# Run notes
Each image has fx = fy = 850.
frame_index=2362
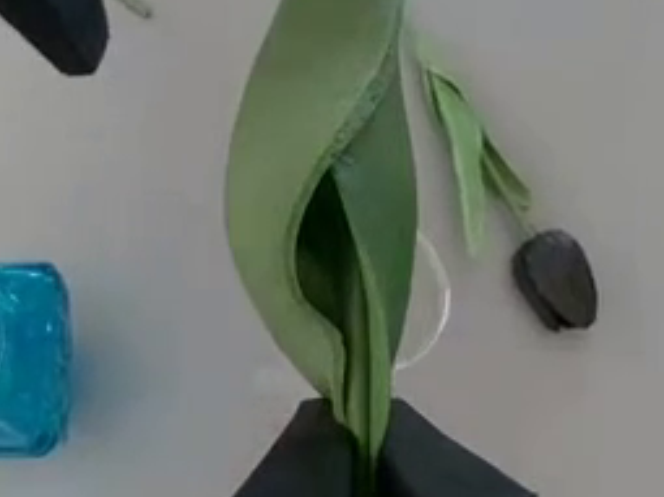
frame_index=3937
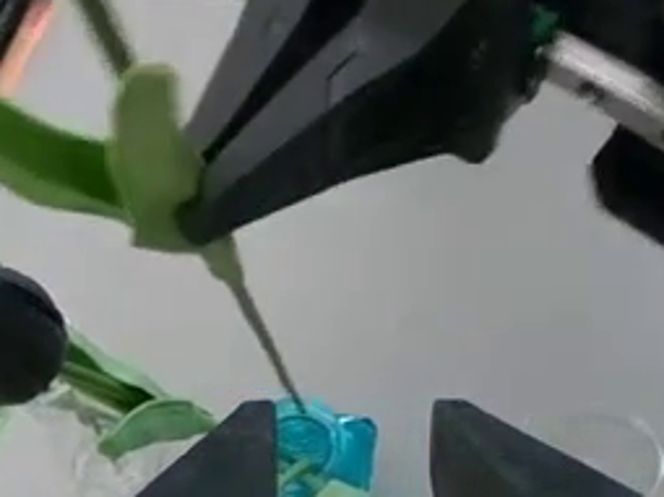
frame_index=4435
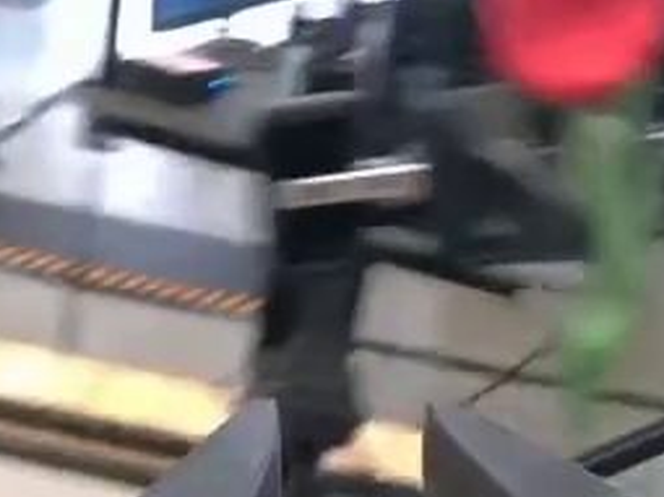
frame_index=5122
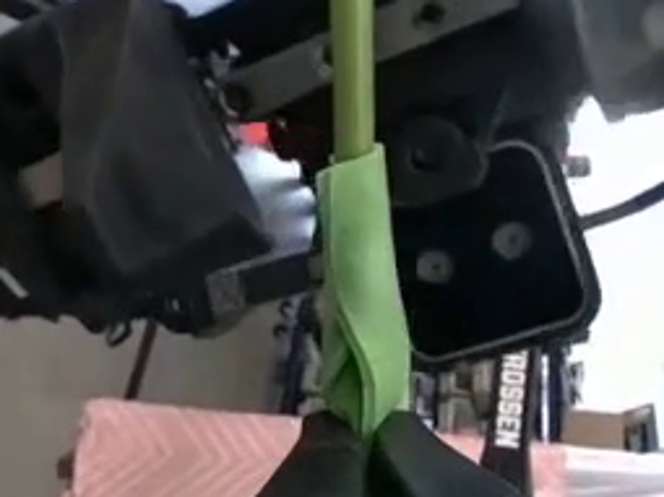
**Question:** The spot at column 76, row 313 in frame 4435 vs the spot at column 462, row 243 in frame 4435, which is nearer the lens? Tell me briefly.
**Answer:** The spot at column 462, row 243 in frame 4435, by the look of it.

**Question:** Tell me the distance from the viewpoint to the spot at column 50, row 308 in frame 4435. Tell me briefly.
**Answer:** The depth is 255.4 centimetres.

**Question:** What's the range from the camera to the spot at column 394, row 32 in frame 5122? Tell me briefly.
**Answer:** I'd estimate 16.8 centimetres.

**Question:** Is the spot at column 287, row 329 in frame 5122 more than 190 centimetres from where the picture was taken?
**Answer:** yep

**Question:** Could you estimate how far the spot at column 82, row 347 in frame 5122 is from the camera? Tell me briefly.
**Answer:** 204.4 centimetres.

